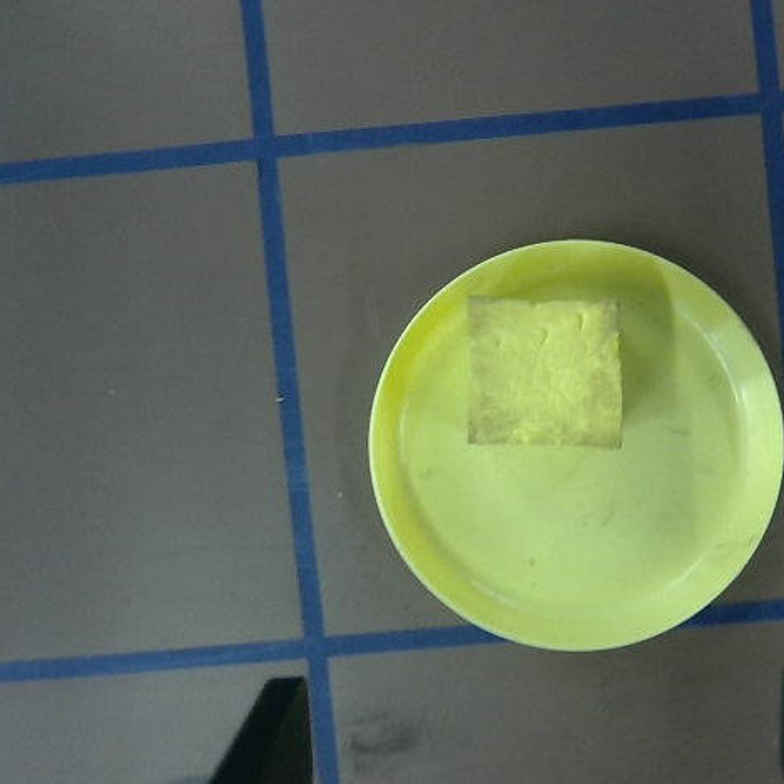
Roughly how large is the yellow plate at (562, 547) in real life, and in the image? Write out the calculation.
Real size ≈ 18.6 cm
Edges: (370, 445), (783, 445)
Apparent size = 783 - 370 = 413 px
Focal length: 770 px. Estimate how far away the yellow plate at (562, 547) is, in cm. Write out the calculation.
Distance from the camera = focal length * real size / apparent size = 770 * 18.6 / 413 = 34.7 cm
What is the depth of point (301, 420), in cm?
36.4
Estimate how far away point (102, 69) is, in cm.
35.9
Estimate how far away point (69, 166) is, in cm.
36.1
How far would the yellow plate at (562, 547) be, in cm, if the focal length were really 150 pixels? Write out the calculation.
Distance from the camera = focal length * real size / apparent size = 150 * 18.6 / 413 = 6.8 cm
